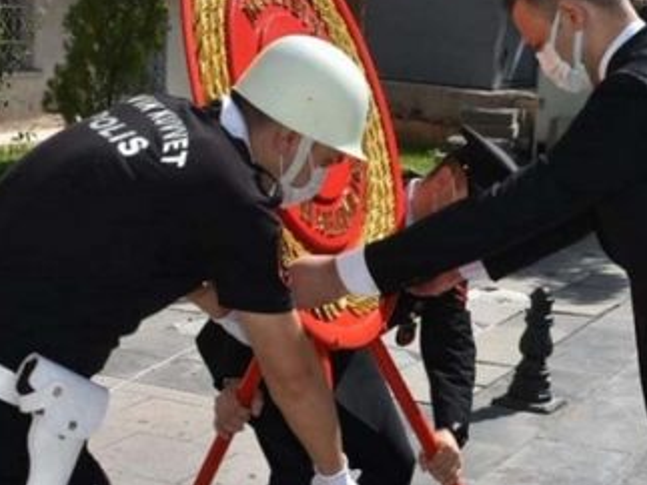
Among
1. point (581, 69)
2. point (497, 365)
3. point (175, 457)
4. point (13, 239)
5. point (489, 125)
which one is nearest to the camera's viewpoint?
point (13, 239)

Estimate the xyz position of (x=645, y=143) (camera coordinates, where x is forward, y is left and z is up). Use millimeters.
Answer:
(3165, -698, 214)

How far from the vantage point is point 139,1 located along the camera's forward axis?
470 inches

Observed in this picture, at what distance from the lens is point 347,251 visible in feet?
11.5

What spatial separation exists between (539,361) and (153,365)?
192 centimetres

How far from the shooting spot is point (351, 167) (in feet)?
13.0

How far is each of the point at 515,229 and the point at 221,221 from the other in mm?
758

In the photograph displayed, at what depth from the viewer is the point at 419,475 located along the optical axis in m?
6.05

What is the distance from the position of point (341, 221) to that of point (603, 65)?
0.84 meters

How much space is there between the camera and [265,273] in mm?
2882

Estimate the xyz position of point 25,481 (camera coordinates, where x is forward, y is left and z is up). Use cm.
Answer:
(289, 58, -47)

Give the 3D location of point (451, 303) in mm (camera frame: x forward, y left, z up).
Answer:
(4481, -391, -186)

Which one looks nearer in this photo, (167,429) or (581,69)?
(581,69)

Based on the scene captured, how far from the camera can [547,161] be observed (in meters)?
3.24

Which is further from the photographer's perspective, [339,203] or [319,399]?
[339,203]

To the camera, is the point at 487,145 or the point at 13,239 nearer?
the point at 13,239

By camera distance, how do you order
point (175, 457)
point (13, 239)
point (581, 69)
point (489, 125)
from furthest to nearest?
1. point (489, 125)
2. point (175, 457)
3. point (581, 69)
4. point (13, 239)

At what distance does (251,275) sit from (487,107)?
12751 mm

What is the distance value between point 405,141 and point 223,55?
1245 cm

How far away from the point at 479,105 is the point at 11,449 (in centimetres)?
1288

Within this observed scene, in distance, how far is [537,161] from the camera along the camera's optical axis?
3.29 m

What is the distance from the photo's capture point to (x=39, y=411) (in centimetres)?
282

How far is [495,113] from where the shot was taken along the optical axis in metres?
15.2
